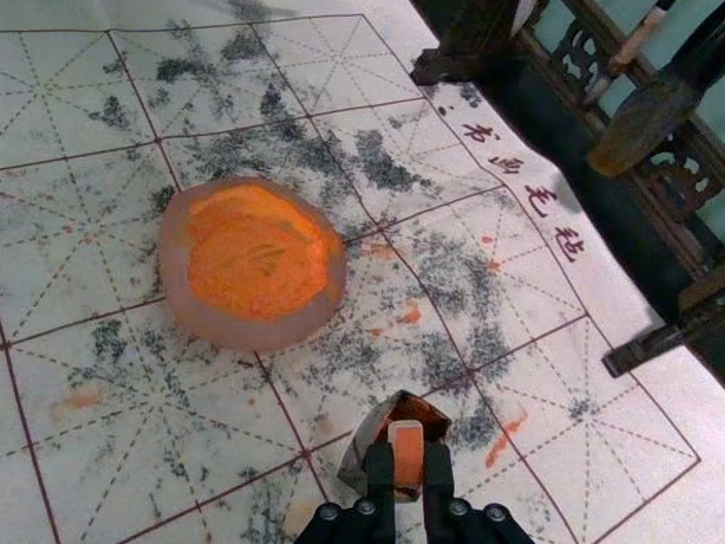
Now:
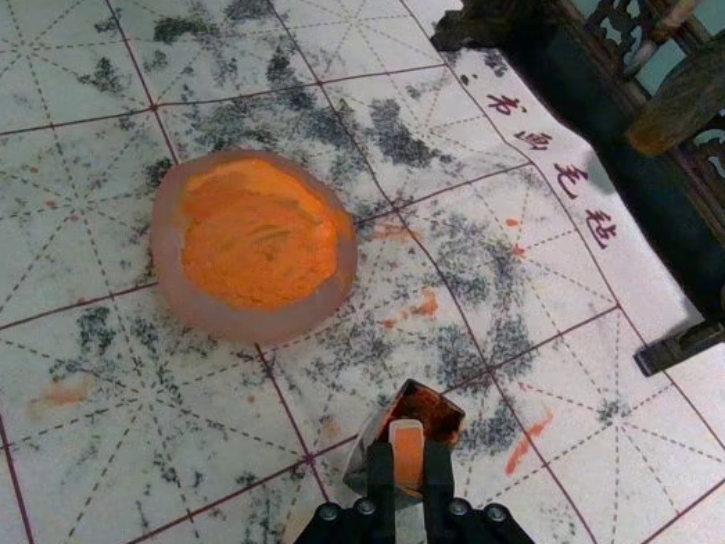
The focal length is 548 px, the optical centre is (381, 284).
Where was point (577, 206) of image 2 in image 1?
[547, 223]
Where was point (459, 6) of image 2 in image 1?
[435, 44]
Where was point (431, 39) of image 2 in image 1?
[411, 75]
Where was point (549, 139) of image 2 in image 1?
[521, 163]
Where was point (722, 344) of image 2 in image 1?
[683, 347]
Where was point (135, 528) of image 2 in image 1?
[148, 517]
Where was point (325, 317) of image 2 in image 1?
[317, 327]
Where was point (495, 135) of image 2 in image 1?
[471, 160]
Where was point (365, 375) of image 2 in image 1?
[355, 378]
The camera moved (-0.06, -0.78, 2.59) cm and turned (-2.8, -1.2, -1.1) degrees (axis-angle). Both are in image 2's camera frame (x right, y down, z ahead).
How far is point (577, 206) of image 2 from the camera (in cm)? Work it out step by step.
Match in image 1: (547, 223)
Lens distortion: small
Corrected for the turn = (547, 223) rotated by (2.8, 1.2, 1.1) degrees = (562, 199)
Disparity in x = 562 - 577 = -15 px
Pixels from centre = 562 - 381 = 181 px
Depth = (focal length × move right - pixels from centre × move ahead) / disparity = (548 × (-0.06) - 181 × 2.59) / (-15) = (-32.88 - 468.79) / (-15) = -501.67 / (-15) = 33.4 cm
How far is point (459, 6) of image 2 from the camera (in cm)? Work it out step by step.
Match in image 1: (435, 44)
Lens distortion: small
Corrected for the turn = (435, 44) rotated by (2.8, 1.2, 1.1) degrees = (453, 12)
Disparity in x = 453 - 459 = -6 px, too small to triangulate
Depth ≈ 40.9 cm
